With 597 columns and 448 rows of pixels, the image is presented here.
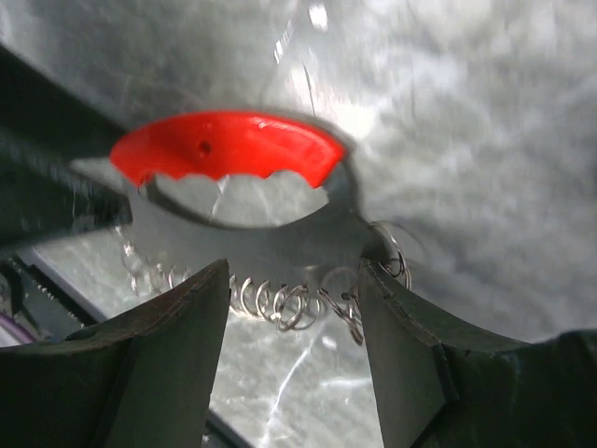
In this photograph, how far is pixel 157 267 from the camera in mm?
224

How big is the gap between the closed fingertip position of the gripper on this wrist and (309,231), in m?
0.02

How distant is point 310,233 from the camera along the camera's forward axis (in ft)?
0.53

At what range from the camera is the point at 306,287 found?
17.5 cm

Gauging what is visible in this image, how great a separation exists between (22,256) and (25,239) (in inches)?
10.05

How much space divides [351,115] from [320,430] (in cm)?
18.3

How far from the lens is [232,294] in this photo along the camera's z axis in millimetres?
201

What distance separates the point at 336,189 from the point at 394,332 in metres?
0.07

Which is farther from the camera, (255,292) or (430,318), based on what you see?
(255,292)

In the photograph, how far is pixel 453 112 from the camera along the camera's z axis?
116mm

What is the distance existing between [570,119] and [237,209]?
0.13 meters

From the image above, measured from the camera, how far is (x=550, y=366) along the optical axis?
0.04 meters

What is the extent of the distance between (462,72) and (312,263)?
96 mm

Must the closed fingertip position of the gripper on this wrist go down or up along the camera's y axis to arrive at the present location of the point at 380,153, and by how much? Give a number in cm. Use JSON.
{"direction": "up", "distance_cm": 4.3}

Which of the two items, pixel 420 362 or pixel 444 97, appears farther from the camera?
pixel 444 97

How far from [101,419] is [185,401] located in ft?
0.12

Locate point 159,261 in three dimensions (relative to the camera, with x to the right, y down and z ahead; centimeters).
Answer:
(-8.7, 2.4, 21.9)

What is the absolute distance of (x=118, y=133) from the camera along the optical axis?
182 mm

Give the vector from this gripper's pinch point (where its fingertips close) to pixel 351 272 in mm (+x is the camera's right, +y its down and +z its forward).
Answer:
(25, 3, 10)

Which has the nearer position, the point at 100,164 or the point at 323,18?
the point at 323,18

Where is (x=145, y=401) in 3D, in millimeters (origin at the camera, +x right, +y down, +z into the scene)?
(-32, 36, 73)

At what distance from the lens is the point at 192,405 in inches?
3.99

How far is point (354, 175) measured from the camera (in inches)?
5.52

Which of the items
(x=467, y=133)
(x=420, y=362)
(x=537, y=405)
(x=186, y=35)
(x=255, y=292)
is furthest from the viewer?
(x=255, y=292)

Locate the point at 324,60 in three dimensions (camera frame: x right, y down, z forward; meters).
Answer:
(0.007, -0.057, 0.128)

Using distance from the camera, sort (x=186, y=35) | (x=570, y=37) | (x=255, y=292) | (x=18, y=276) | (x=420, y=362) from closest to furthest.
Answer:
(x=420, y=362), (x=570, y=37), (x=186, y=35), (x=255, y=292), (x=18, y=276)

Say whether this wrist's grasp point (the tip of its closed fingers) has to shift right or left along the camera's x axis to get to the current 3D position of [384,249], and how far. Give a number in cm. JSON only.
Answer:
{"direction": "right", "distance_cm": 3.7}
